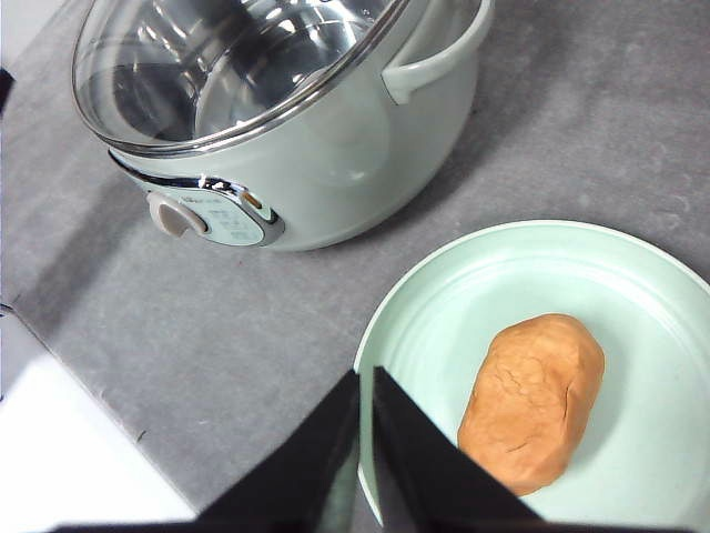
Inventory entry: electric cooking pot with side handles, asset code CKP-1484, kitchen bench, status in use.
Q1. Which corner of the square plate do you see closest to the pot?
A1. The plate has no corners, because it is round rather than square.

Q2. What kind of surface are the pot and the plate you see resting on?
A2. They are resting on a flat, dark grey, slightly mottled surface.

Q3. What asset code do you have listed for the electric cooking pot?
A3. CKP-1484

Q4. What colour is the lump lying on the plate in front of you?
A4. orange-brown

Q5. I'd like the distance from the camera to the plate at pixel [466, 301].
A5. Depth: 12.0 inches.

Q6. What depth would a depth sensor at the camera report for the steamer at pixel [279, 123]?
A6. About 9.5 inches.

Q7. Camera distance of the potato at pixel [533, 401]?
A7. The camera is 8.7 inches from the potato at pixel [533, 401].

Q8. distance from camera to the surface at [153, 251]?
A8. 16.9 inches or so.

